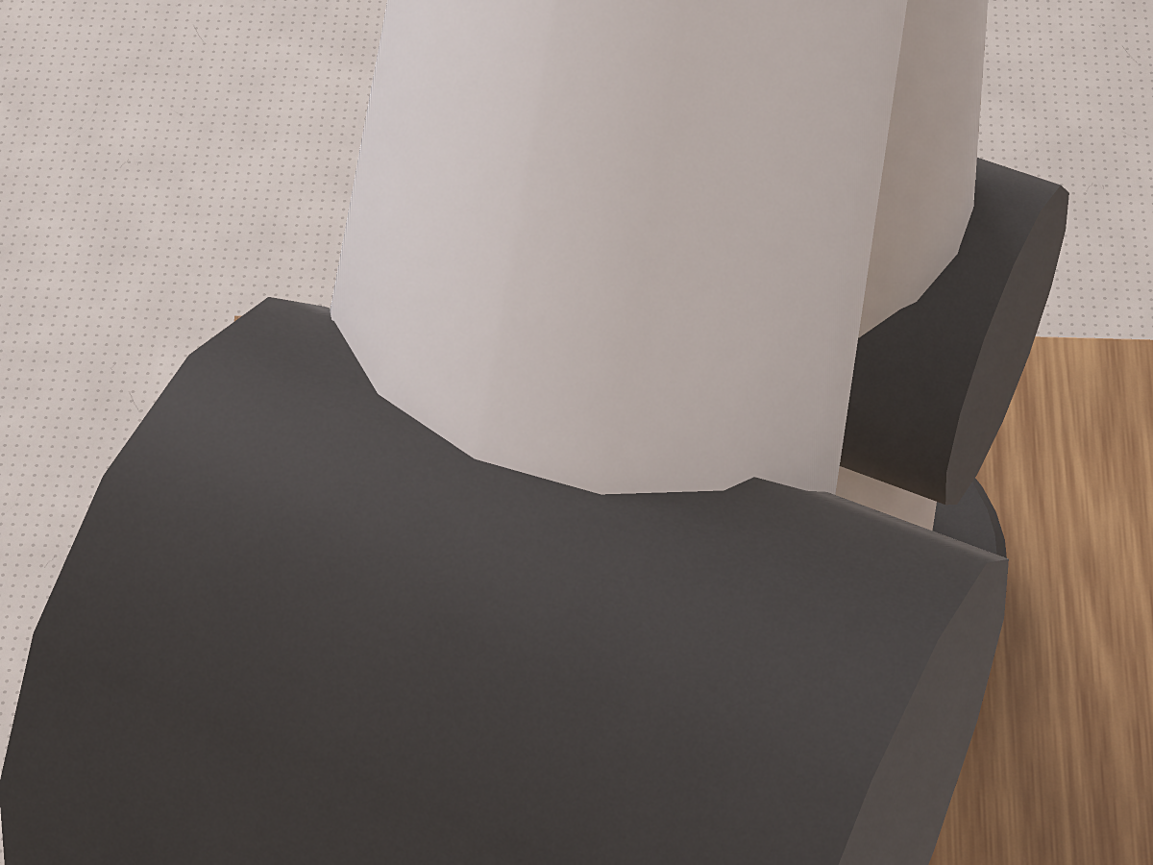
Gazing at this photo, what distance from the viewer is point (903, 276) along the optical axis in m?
0.819

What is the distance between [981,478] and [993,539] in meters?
0.063

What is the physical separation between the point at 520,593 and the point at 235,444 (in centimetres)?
4.7

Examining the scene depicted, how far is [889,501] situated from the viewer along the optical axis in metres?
0.925

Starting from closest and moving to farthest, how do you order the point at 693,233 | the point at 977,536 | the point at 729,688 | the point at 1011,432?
the point at 729,688
the point at 693,233
the point at 977,536
the point at 1011,432

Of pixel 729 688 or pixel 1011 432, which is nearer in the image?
pixel 729 688

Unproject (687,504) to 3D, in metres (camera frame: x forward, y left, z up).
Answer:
(0.394, -0.015, -0.010)

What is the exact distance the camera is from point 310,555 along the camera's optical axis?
38.5 cm

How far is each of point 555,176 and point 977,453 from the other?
0.513 m

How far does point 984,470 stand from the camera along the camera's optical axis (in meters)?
1.073

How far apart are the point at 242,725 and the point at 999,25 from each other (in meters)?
2.026

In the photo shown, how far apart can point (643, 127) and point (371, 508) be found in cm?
6.7

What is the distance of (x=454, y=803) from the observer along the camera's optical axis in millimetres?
373

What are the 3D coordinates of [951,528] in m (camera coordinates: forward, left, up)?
(1.015, -0.134, -0.034)

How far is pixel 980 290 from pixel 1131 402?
27.8 cm

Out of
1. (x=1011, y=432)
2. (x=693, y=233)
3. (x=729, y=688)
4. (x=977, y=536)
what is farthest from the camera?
(x=1011, y=432)

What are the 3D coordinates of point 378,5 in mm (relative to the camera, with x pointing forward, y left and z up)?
(2358, 165, 355)

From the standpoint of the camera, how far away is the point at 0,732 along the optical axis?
76.66 inches

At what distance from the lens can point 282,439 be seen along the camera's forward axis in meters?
0.397

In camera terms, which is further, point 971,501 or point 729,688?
point 971,501

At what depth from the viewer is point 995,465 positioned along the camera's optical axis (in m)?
1.074

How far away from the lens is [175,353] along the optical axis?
2.142 meters
